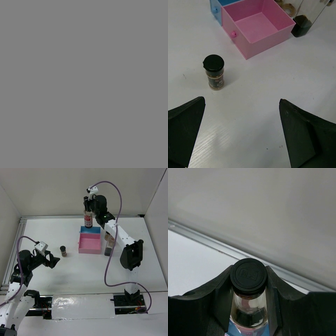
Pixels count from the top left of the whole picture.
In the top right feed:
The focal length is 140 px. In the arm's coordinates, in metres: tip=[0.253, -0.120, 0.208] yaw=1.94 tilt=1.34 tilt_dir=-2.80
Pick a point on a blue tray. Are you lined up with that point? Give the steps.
Blue tray: at (217, 6)
Spot straight below the gripper: (233, 128)
Error right in the picture ≈ -0.066 m
Error up in the picture ≈ 0.327 m
Picture right, in the arm's axes = (cos(yaw), sin(yaw)) = (cos(1.94), sin(1.94)) = (-0.361, 0.933)
Picture up, in the arm's axes = (-sin(yaw), cos(yaw)) = (-0.933, -0.361)
Move = error right × picture right + error up × picture up = -0.066 × (-0.361, 0.933) + 0.327 × (-0.933, -0.361) = (-0.281, -0.180) m
Goal = tip + move = (0.253, -0.120) + (-0.281, -0.180) = (-0.028, -0.300) m
Length of the move = √((-0.281)² + (-0.180)²) = 0.334 m
Lined up (within 0.02 m)? 0.334 ≥ 0.02, so no
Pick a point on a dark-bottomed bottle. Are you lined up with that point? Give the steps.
Dark-bottomed bottle: at (301, 26)
Spot straight below the gripper: (233, 128)
Error right in the picture ≈ 0.196 m
Error up in the picture ≈ 0.309 m
Picture right, in the arm's axes = (cos(yaw), sin(yaw)) = (cos(1.94), sin(1.94)) = (-0.361, 0.933)
Picture up, in the arm's axes = (-sin(yaw), cos(yaw)) = (-0.933, -0.361)
Move = error right × picture right + error up × picture up = 0.196 × (-0.361, 0.933) + 0.309 × (-0.933, -0.361) = (-0.359, 0.071) m
Goal = tip + move = (0.253, -0.120) + (-0.359, 0.071) = (-0.106, -0.049) m
Length of the move = √((-0.359)² + 0.071²) = 0.366 m
Lined up (within 0.02 m)? 0.366 ≥ 0.02, so no
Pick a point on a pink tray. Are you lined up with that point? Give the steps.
Pink tray: at (240, 40)
Spot straight below the gripper: (233, 128)
Error right in the picture ≈ 0.004 m
Error up in the picture ≈ 0.229 m
Picture right, in the arm's axes = (cos(yaw), sin(yaw)) = (cos(1.94), sin(1.94)) = (-0.361, 0.933)
Picture up, in the arm's axes = (-sin(yaw), cos(yaw)) = (-0.933, -0.361)
Move = error right × picture right + error up × picture up = 0.004 × (-0.361, 0.933) + 0.229 × (-0.933, -0.361) = (-0.215, -0.079) m
Goal = tip + move = (0.253, -0.120) + (-0.215, -0.079) = (0.038, -0.199) m
Length of the move = √((-0.215)² + (-0.079)²) = 0.229 m
Lined up (within 0.02 m)? 0.229 ≥ 0.02, so no
